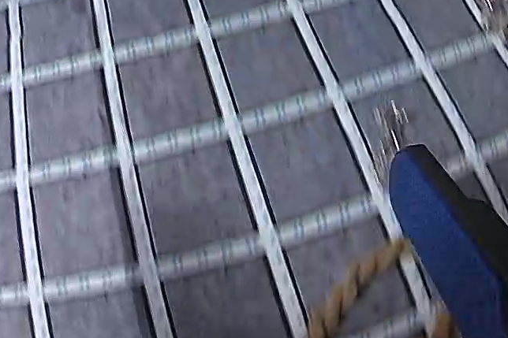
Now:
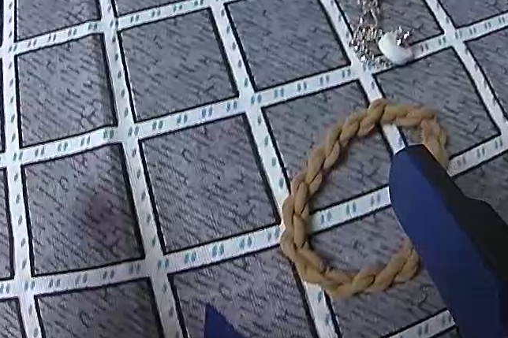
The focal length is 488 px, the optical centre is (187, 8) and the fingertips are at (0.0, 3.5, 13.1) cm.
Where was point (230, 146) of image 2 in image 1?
[250, 286]
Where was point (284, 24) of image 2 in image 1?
[304, 151]
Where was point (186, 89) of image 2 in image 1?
[205, 226]
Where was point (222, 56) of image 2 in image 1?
[240, 188]
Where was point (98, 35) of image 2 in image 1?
[114, 168]
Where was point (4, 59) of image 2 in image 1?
[19, 188]
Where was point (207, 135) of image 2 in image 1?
[228, 278]
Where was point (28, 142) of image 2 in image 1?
[48, 275]
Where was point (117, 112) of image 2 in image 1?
[136, 248]
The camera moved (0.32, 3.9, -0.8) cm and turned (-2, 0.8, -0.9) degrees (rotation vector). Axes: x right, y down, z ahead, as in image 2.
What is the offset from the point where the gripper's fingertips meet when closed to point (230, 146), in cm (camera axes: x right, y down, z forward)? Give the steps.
In image 1: (250, 286)
Lens distortion: too large to triangulate
Depth ≈ 14.2 cm
Right of the camera ≈ 1.3 cm
Down from the camera ≈ 4.2 cm
From the fingertips = (right, down, depth) - fingertips = (1.3, 4.2, 14.2) - (0.0, 3.5, 13.1) = (1.3, 0.7, 1.1) cm
If I closed now, would that point be between the fingertips? maybe
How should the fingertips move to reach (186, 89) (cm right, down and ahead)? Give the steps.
In image 1: (205, 226)
Lens distortion: too large to triangulate
Depth ≈ 15.6 cm
Right of the camera = (x - centre x) × depth / focal length = (186 - 187) × 15.6 / 488 = 0.0 cm
Down from the camera = (y - centre y) × depth / focal length = (89 - 8) × 15.6 / 488 = 2.6 cm
From the fingertips = (right, down, depth) - fingertips = (0.0, 2.6, 15.6) - (0.0, 3.5, 13.1) = (0.0, -0.9, 2.5) cm
If I closed now, would that point be between the fingertips? no
